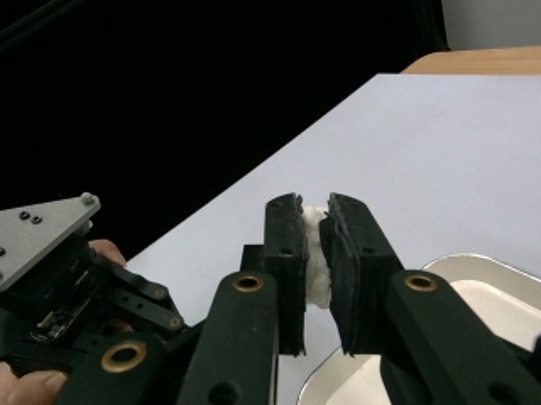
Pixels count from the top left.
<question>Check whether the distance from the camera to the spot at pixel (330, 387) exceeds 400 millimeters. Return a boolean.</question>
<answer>False</answer>
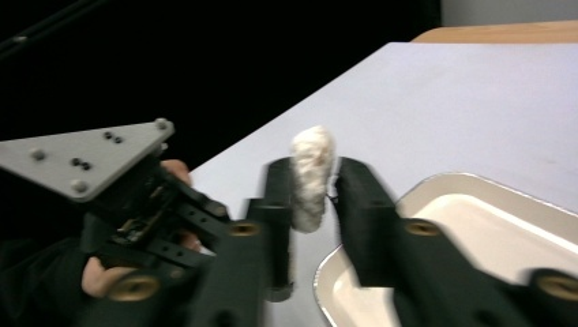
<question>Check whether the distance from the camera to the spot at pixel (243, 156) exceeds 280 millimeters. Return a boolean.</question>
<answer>True</answer>
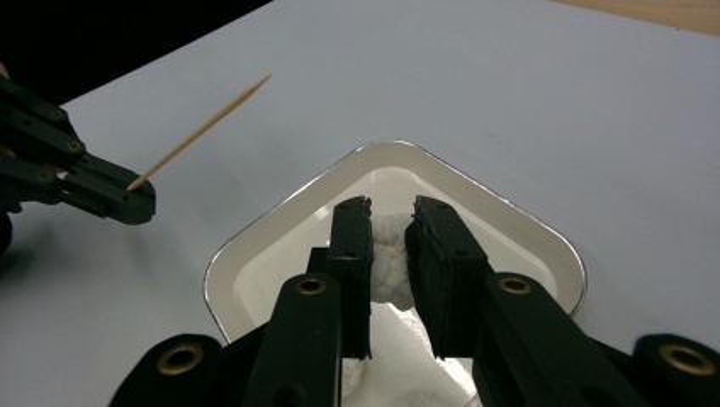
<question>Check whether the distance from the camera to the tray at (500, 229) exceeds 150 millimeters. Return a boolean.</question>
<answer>True</answer>
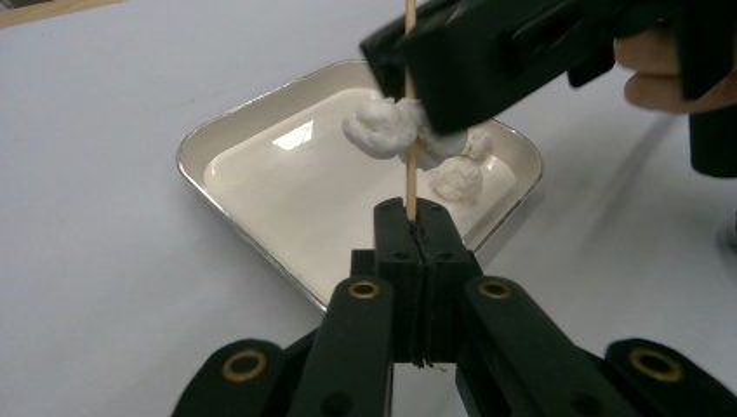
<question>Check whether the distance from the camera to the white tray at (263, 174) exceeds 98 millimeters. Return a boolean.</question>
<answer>True</answer>
